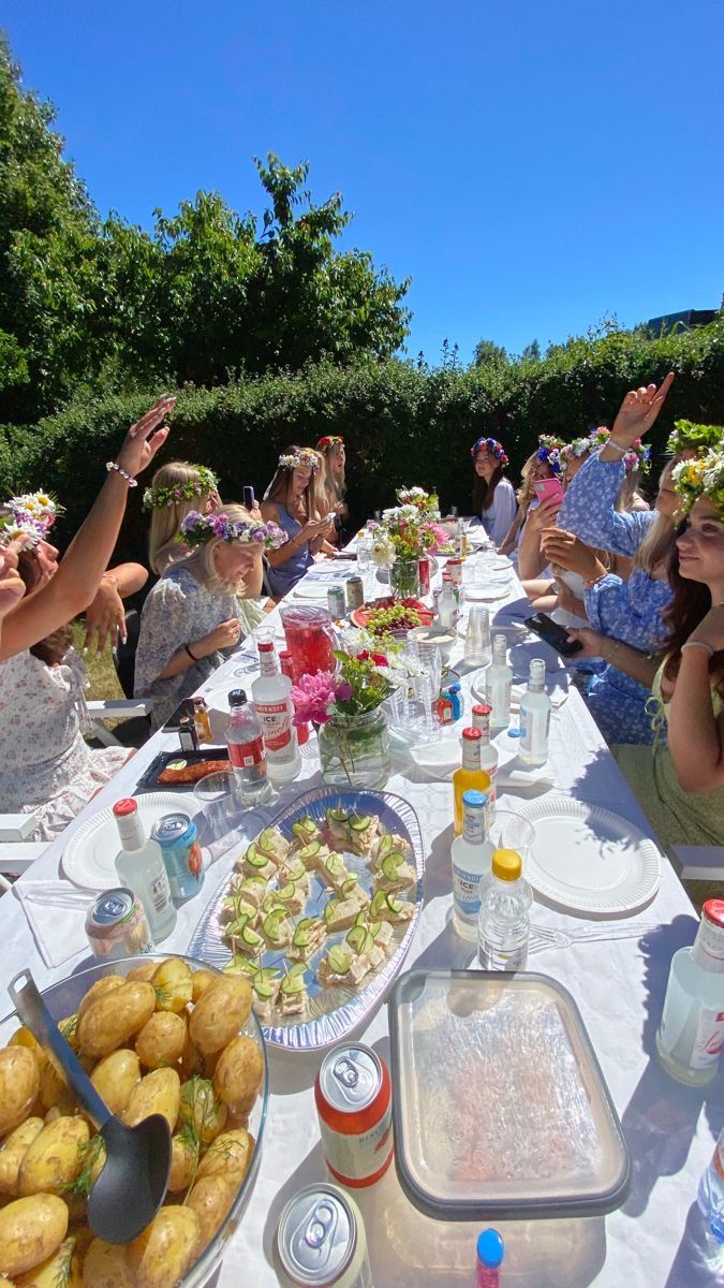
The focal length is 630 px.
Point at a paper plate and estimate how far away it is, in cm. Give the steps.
Position in the image: (590, 858)
Endpoints: (519, 811), (653, 895)
Size in the image = sqrt((653 - 519)^2 + (895 - 811)^2) = 158 px
True size: about 19.9 cm
Depth = focal length * true size / size in the image = 630 * 19.9 / 158 = 79.3 cm
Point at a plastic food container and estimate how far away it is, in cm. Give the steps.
Position in the image: (501, 1101)
Endpoints: (418, 970), (571, 1215)
Size in the image = sqrt((571 - 418)^2 + (1215 - 970)^2) = 289 px
True size: about 24.4 cm
Depth = focal length * true size / size in the image = 630 * 24.4 / 289 = 53.2 cm
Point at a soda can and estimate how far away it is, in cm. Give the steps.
Position in the image: (354, 1114)
Endpoints: (350, 1042), (360, 1187)
Size in the image = sqrt((360 - 350)^2 + (1187 - 1042)^2) = 145 px
True size: about 11.4 cm
Depth = focal length * true size / size in the image = 630 * 11.4 / 145 = 49.5 cm
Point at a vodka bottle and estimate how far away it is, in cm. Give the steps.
Position in the image: (469, 864)
Endpoints: (462, 938), (474, 791)
Size in the image = sqrt((474 - 462)^2 + (938 - 791)^2) = 147 px
True size: about 16.2 cm
Depth = focal length * true size / size in the image = 630 * 16.2 / 147 = 69.4 cm
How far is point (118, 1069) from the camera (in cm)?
49.5
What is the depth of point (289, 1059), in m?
0.61
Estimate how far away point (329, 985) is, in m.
0.65
